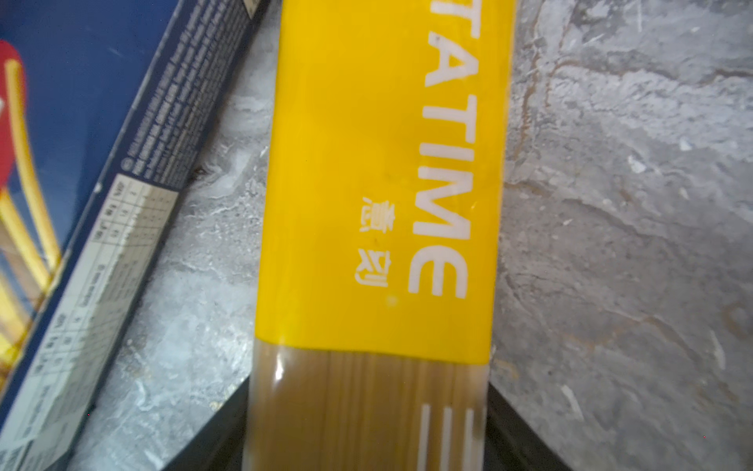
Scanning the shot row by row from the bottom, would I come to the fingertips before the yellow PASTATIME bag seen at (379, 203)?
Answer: Yes.
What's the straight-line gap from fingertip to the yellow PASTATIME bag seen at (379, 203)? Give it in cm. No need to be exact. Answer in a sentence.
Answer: The distance separating the yellow PASTATIME bag seen at (379, 203) from the fingertips is 6cm.
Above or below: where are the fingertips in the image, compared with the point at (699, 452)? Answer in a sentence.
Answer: In the image, the fingertips are above the point at (699, 452).
